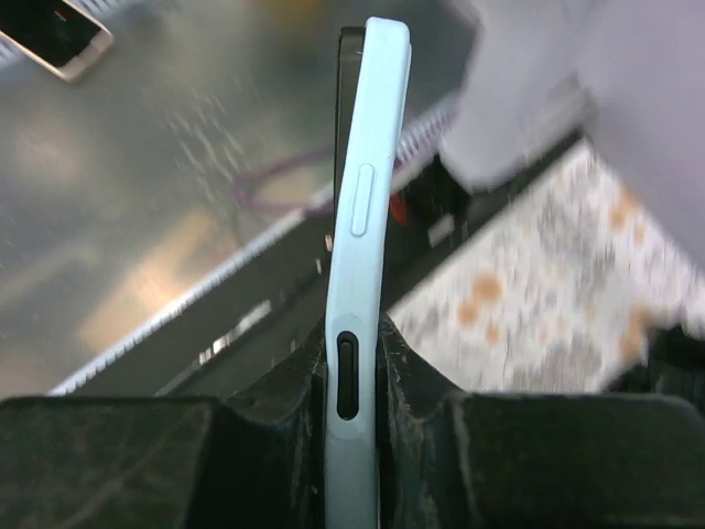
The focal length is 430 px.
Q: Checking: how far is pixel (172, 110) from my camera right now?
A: About 50 cm
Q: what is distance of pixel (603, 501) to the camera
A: About 3 cm
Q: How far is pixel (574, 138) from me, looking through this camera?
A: About 60 cm
